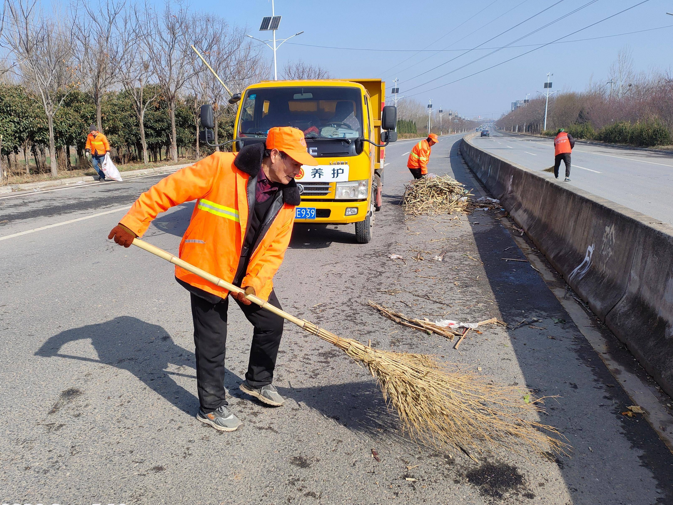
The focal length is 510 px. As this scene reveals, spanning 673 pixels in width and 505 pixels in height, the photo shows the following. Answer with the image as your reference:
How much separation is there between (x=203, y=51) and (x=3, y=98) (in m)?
12.6

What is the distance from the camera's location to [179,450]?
271cm

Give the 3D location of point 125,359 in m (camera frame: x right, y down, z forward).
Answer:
(-1.57, 0.80, 3.72)

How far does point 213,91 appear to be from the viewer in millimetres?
28854

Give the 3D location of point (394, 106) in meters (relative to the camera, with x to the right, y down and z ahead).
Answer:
(0.89, -2.23, 7.81)

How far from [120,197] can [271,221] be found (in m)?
11.2

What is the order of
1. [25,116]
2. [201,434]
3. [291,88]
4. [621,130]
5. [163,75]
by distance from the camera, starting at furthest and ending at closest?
[621,130] → [163,75] → [25,116] → [291,88] → [201,434]

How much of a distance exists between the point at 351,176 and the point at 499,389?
14.1 ft

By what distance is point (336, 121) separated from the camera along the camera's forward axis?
24.9 feet

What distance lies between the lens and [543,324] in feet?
15.0

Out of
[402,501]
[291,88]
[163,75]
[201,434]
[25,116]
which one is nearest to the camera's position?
[402,501]

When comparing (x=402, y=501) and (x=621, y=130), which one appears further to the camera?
(x=621, y=130)

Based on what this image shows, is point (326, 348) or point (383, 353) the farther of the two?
point (326, 348)

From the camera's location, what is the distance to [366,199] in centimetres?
720

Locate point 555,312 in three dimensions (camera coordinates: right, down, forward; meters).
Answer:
(2.06, 0.57, 4.86)

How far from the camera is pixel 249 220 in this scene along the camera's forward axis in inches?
112

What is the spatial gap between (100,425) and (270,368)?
104 cm

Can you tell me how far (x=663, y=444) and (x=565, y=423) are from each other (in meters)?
0.48

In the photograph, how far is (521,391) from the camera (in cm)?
339

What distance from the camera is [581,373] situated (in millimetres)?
3651

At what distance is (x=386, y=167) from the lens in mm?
23017

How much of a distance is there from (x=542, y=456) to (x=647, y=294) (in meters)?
1.90

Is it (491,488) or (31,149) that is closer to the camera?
(491,488)
